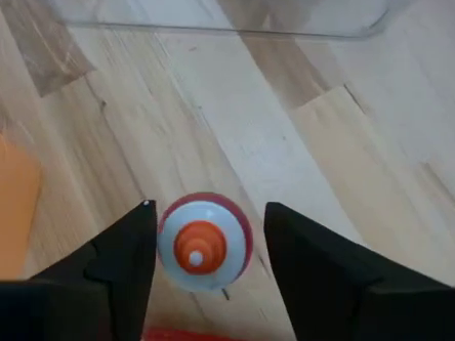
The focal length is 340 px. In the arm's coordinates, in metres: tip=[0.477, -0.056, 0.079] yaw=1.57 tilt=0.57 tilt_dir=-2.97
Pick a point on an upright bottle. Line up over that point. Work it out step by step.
Upright bottle: pixel (202, 241)
Where the gripper would land: (214, 215)
Gap right in the image ≈ -0.004 m
Gap up in the image ≈ -0.008 m
Image right, in the arm's axes = (cos(yaw), sin(yaw)) = (cos(1.57), sin(1.57)) = (0.001, 1.000)
Image up, in the arm's axes = (-sin(yaw), cos(yaw)) = (-1.000, 0.001)
Move = gap right × image right + gap up × image up = -0.004 × (0.001, 1.000) + (-0.008) × (-1.000, 0.001) = (0.008, -0.004) m
Target = tip + move = (0.477, -0.056) + (0.008, -0.004) = (0.485, -0.060) m
Distance to move = √(0.008² + (-0.004)²) = 0.009 m
Lined up already (within 0.02 m)? 0.009 < 0.02, so yes
